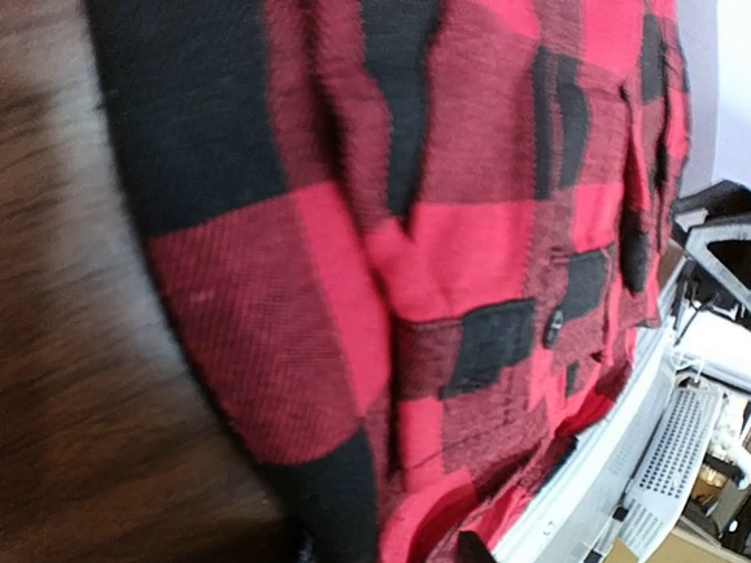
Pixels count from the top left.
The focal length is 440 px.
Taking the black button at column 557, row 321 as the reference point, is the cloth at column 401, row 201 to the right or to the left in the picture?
left
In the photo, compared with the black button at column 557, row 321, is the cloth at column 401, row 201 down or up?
up
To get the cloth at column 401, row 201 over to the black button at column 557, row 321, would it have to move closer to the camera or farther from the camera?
farther
